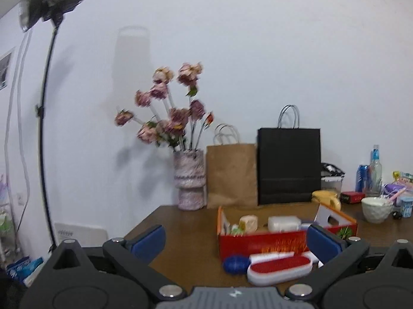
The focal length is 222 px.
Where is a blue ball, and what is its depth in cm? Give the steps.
Location: (234, 264)
Edge pixels: (222, 265), (250, 265)
Size in pixels = 250 − 222 = 28 px
Actual size ≈ 5.4 cm
Distance from the camera = focal length × actual size ÷ size in pixels = 222 × 5.4 ÷ 28 = 42.8 cm
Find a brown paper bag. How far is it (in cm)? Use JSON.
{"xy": [232, 175], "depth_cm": 91.2}
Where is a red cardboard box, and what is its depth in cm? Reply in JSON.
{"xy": [286, 239], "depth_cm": 45.4}
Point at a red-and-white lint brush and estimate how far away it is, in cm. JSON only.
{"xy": [279, 267], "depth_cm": 38.3}
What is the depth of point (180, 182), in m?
0.857
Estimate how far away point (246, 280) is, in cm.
38.7
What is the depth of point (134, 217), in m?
1.001
